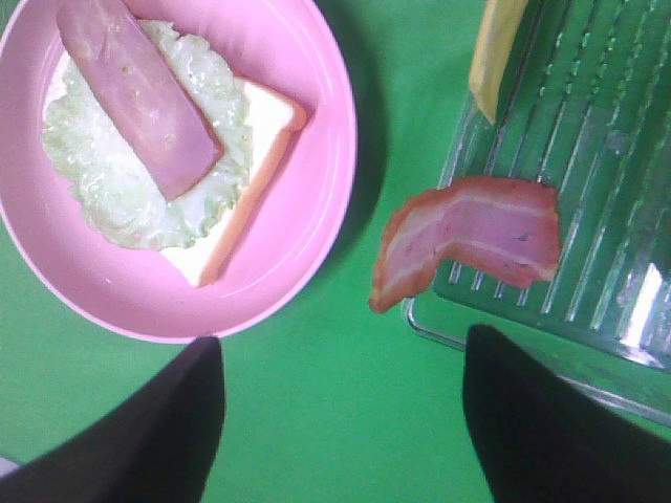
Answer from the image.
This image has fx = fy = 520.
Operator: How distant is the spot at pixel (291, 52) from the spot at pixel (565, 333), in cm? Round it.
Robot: 19
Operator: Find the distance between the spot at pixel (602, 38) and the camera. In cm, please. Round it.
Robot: 23
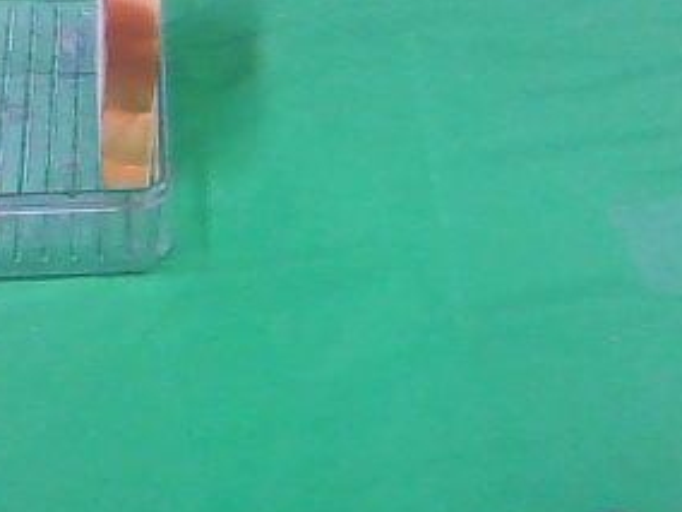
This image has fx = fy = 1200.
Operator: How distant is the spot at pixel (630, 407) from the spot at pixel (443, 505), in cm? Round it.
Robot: 8
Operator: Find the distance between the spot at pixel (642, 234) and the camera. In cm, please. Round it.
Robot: 49
